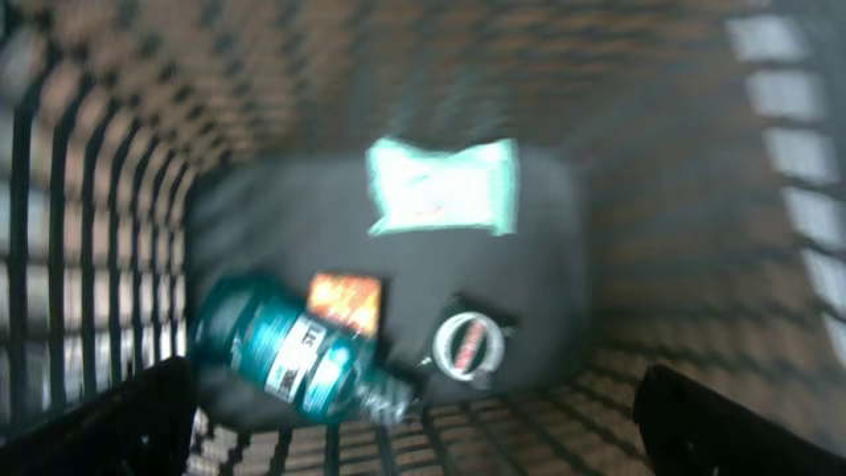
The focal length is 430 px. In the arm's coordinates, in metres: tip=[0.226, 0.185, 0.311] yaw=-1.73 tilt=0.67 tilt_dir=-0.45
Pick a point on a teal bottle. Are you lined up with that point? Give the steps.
Teal bottle: pixel (284, 349)
Going straight down, the gripper lands at: (353, 337)
Error right in the picture ≈ -0.050 m
Error up in the picture ≈ -0.009 m
Picture right, in the arm's axes = (cos(yaw), sin(yaw)) = (cos(-1.73), sin(-1.73)) = (-0.159, -0.987)
Picture up, in the arm's axes = (-sin(yaw), cos(yaw)) = (0.987, -0.159)
Move = error right · picture right + error up · picture up = -0.050 · (-0.159, -0.987) + (-0.009) · (0.987, -0.159) = (-0.001, 0.051) m
Goal = tip + move = (0.226, 0.185) + (-0.001, 0.051) = (0.225, 0.236) m
Distance to move = √((-0.001)² + 0.051²) = 0.051 m
Lined up (within 0.02 m)? 0.051 ≥ 0.02, so no
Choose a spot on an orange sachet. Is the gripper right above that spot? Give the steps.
Orange sachet: pixel (346, 303)
Going straight down, the gripper lands at: (353, 337)
Error right in the picture ≈ -0.005 m
Error up in the picture ≈ 0.026 m
Picture right, in the arm's axes = (cos(yaw), sin(yaw)) = (cos(-1.73), sin(-1.73)) = (-0.159, -0.987)
Picture up, in the arm's axes = (-sin(yaw), cos(yaw)) = (0.987, -0.159)
Move = error right · picture right + error up · picture up = -0.005 · (-0.159, -0.987) + 0.026 · (0.987, -0.159) = (0.026, 0.001) m
Goal = tip + move = (0.226, 0.185) + (0.026, 0.001) = (0.252, 0.186) m
Distance to move = √(0.026² + 0.001²) = 0.026 m
Lined up (within 0.02 m)? 0.026 ≥ 0.02, so no
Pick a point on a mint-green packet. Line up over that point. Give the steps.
Mint-green packet: pixel (443, 187)
Going straight down, the gripper lands at: (353, 337)
Error right in the picture ≈ 0.076 m
Error up in the picture ≈ 0.131 m
Picture right, in the arm's axes = (cos(yaw), sin(yaw)) = (cos(-1.73), sin(-1.73)) = (-0.159, -0.987)
Picture up, in the arm's axes = (-sin(yaw), cos(yaw)) = (0.987, -0.159)
Move = error right · picture right + error up · picture up = 0.076 · (-0.159, -0.987) + 0.131 · (0.987, -0.159) = (0.117, -0.096) m
Goal = tip + move = (0.226, 0.185) + (0.117, -0.096) = (0.343, 0.089) m
Distance to move = √(0.117² + (-0.096)²) = 0.151 m
Lined up to begin with (within 0.02 m)? 0.151 ≥ 0.02, so no
